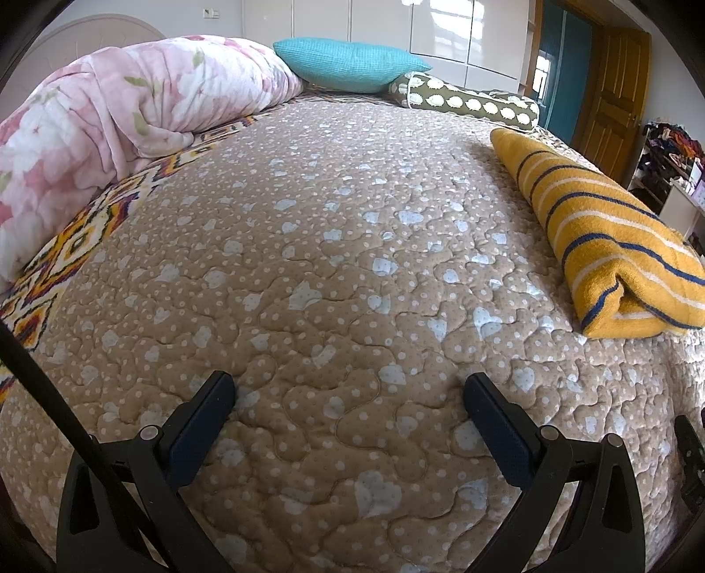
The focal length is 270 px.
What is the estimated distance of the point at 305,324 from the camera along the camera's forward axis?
0.127 metres

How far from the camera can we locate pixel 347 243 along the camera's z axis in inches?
6.56

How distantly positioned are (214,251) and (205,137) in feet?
1.400

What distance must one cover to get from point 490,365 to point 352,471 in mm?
76

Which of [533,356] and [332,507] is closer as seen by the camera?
[332,507]

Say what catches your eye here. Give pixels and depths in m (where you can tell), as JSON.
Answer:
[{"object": "rumpled pink floral duvet", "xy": [110, 132]}, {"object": "beige quilted bedspread", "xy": [352, 220], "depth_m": 0.184}]

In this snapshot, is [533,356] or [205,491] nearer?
[205,491]

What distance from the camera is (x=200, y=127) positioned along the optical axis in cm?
40.7

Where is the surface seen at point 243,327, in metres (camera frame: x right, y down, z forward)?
(-0.052, 0.015, 0.124)

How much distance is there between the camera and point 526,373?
0.346ft

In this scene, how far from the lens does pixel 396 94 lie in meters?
0.561

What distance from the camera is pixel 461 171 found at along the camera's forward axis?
0.854 ft

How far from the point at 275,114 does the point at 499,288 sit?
1.801 ft

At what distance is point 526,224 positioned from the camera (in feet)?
0.633

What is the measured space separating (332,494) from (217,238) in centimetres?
16.6

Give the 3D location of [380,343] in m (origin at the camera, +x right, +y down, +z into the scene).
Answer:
(0.014, 0.021, 0.121)

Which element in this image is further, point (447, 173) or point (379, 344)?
point (447, 173)

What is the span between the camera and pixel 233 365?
110 mm
